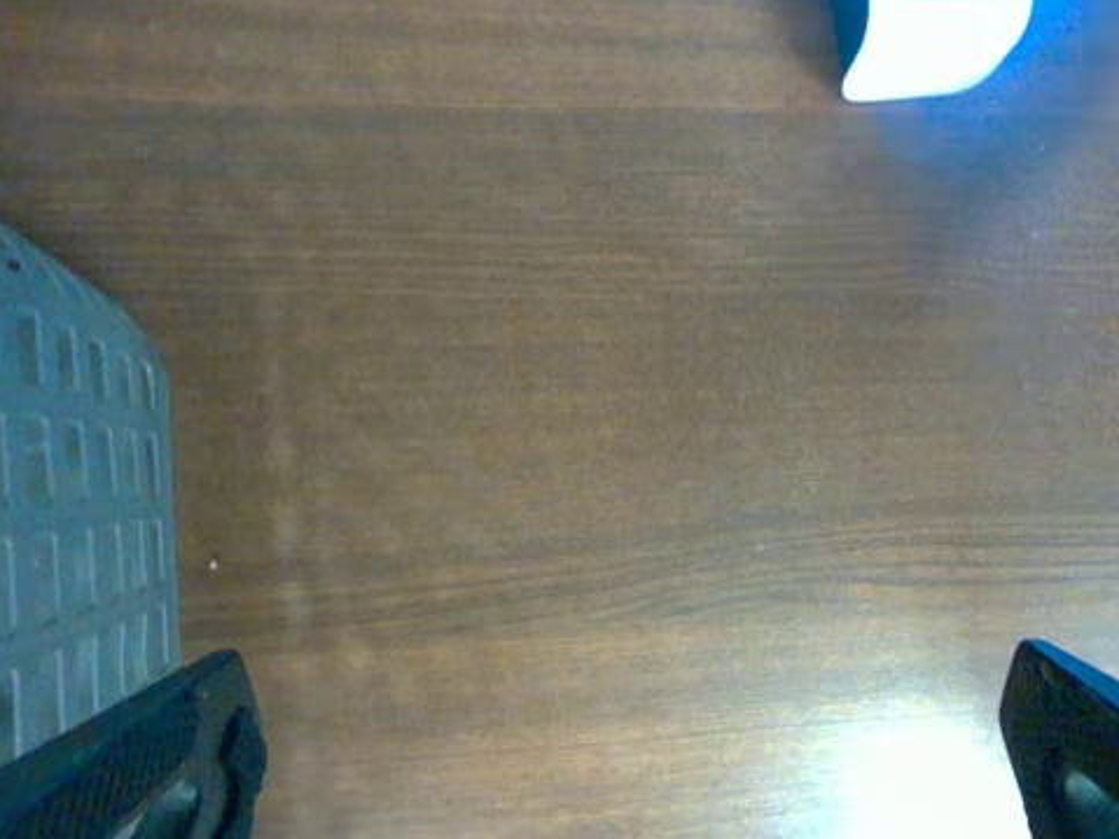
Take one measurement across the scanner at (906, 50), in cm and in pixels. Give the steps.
Actual span ≈ 9.1 cm
Endpoints: (839, 50), (1012, 50)
Span in the image = 1012 − 839 = 173 px
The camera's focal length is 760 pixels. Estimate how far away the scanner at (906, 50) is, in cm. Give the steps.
Distance from the camera = focal length × actual span / span in the image = 760 × 9.1 / 173 = 40.0 cm
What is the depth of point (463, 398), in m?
0.391
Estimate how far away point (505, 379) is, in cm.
39.5
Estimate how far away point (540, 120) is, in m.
0.408
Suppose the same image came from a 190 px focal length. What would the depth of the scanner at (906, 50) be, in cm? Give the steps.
Distance from the camera = focal length × actual span / span in the image = 190 × 9.1 / 173 = 10.0 cm
